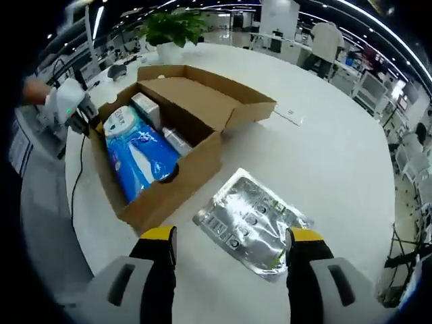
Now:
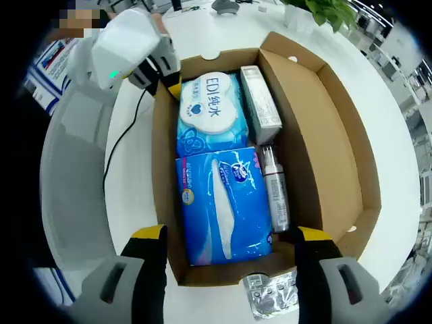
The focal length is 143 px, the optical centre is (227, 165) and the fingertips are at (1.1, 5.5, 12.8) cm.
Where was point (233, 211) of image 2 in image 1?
[146, 157]
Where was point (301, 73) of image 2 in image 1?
[170, 80]
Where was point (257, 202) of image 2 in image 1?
[161, 147]
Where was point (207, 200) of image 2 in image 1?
[129, 159]
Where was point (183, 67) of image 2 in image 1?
[100, 113]
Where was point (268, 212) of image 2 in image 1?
[176, 152]
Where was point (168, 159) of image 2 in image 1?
[105, 161]
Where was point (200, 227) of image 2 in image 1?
[129, 176]
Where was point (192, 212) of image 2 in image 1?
[122, 172]
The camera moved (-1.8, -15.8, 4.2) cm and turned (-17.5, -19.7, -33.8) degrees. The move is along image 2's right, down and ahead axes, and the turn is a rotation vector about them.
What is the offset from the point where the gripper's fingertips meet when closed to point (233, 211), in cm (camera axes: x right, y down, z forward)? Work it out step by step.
In image 1: (146, 157)
Lens distortion: significant, but it mostly cancels in the depth
Corrected for the turn = (146, 157) rotated by (17.5, 19.7, 33.8) degrees = (225, 86)
Disparity in y = 86 - 211 = -125 px
Pixels from centre = 86 - 165 = -79 px
Depth = (focal length × move down - pixels from centre × move ahead) / disparity = (143 × (-15.8) - (-79) × 4.2) / (-125) = (-2259.4 - (-331.8)) / (-125) = -1927.6 / (-125) = 15.4 cm
Right of the camera ≈ 0.7 cm
Down from the camera ≈ 5.2 cm
Offset = (right, down, depth) - fingertips = (0.7, 5.2, 15.4) - (1.1, 5.5, 12.8) = (-0.4, -0.3, 2.6) cm
If I closed now, would that point be between the fingertips? no
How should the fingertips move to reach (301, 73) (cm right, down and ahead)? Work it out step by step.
In image 1: (170, 80)
Lens distortion: too large to triangulate
Depth ≈ 17.6 cm
Right of the camera ≈ 12.3 cm
Down from the camera ≈ -15.2 cm
Offset = (right, down, depth) - fingertips = (12.3, -15.2, 17.6) - (1.1, 5.5, 12.8) = (11.2, -20.7, 4.8) cm
If I closed now, would that point be between the fingertips? no
